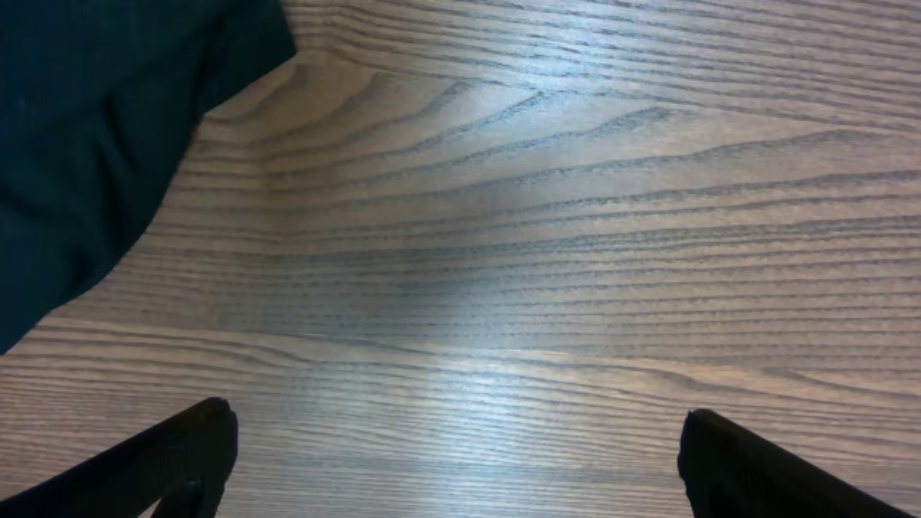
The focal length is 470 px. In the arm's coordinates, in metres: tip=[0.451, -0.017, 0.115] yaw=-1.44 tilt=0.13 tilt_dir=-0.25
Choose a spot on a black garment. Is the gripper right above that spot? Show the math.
Black garment: pixel (120, 66)
Spot straight below the gripper: (447, 245)
Offset right in the image ≈ -0.111 m
Offset up in the image ≈ 0.073 m
Image right, in the arm's axes = (cos(yaw), sin(yaw)) = (cos(-1.44), sin(-1.44)) = (0.130, -0.991)
Image up, in the arm's axes = (-sin(yaw), cos(yaw)) = (0.991, 0.130)
Move = offset right · image right + offset up · image up = -0.111 · (0.130, -0.991) + 0.073 · (0.991, 0.130) = (0.058, 0.119) m
Goal = tip + move = (0.451, -0.017) + (0.058, 0.119) = (0.509, 0.102) m
Length of the move = √(0.058² + 0.119²) = 0.132 m
Lined up (within 0.02 m)? 0.132 ≥ 0.02, so no
